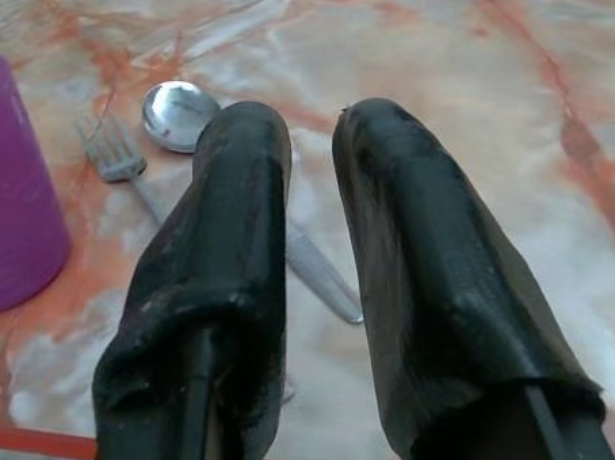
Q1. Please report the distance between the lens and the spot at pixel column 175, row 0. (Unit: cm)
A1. 47.4 cm.

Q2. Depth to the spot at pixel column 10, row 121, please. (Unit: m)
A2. 0.183 m.

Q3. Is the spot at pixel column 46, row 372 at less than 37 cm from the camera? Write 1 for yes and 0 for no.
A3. 1

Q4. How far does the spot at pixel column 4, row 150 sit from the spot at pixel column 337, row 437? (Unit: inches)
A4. 5.7 in.

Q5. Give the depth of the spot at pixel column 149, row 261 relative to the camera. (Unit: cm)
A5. 7.5 cm.

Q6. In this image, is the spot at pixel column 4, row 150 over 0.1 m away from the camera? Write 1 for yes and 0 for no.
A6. 1

